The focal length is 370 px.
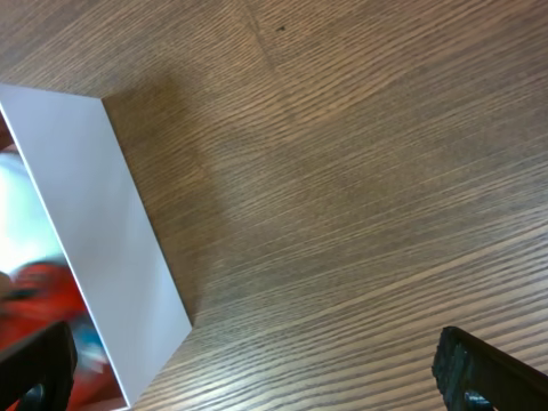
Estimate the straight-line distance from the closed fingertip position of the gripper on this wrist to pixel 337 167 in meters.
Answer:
0.173

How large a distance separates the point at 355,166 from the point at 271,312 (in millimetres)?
123

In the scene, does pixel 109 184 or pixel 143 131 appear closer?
pixel 109 184

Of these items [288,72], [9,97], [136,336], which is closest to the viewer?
[9,97]

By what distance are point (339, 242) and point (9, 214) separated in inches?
8.46

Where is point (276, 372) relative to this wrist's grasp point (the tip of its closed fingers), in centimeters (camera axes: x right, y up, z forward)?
(0.6, -9.5, 19.1)

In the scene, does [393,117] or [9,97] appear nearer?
[9,97]

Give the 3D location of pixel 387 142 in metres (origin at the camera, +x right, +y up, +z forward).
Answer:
(0.073, 0.041, 0.241)

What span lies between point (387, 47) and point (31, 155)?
216 mm

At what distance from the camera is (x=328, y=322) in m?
0.270

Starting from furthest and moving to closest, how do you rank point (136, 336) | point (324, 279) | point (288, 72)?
point (324, 279) > point (288, 72) > point (136, 336)

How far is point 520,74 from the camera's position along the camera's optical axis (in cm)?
22.1

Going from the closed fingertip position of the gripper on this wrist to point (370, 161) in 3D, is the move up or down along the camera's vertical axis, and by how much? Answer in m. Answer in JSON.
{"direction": "up", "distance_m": 0.063}

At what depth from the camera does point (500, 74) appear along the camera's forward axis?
22.3cm

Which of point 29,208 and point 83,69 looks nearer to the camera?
point 29,208

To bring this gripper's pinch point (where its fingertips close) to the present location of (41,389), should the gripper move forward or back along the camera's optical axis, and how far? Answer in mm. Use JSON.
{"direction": "back", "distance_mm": 17}

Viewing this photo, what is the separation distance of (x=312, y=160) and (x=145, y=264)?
0.137 metres

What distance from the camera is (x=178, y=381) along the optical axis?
0.996ft

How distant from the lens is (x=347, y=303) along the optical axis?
265mm

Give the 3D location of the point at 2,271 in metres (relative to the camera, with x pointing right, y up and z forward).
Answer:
(-0.191, -0.046, 0.253)

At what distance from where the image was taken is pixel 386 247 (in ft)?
0.831

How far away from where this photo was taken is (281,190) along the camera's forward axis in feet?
0.853

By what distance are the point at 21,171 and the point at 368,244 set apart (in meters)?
0.233

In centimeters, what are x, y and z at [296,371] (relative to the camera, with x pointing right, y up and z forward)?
(1.7, -12.6, 28.2)

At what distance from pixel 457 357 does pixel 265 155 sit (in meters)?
0.190

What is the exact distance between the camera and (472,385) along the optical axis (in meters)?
0.082

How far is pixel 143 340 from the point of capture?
0.229m
